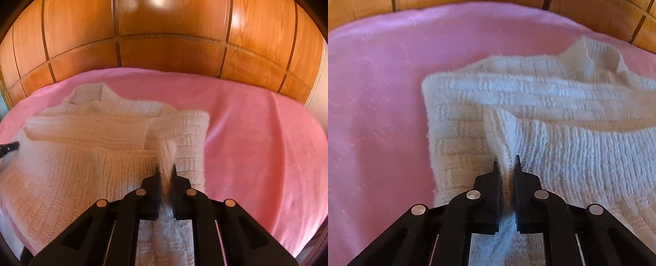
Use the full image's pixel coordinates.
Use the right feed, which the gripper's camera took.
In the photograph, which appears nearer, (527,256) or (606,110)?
(527,256)

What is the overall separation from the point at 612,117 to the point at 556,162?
9.8 cm

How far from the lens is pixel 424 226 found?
64mm

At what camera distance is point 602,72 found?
216 millimetres

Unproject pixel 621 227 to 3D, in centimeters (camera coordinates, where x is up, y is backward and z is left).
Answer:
(-4.2, -5.2, -5.3)

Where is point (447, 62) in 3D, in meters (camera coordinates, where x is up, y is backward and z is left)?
(0.088, -0.204, 0.057)

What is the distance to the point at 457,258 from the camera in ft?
0.159

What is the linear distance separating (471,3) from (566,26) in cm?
23.0

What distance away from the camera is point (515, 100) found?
0.543ft

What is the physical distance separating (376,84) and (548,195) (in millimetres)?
213

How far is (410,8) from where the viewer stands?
13.31 inches

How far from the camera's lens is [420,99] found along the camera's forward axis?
0.171m

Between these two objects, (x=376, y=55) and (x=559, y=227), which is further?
(x=376, y=55)

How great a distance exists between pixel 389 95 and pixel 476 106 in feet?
0.338

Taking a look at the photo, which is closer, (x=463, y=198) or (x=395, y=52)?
(x=463, y=198)

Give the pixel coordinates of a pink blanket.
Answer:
(352, 112)

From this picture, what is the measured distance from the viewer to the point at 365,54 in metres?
0.206

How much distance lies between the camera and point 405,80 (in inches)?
7.22
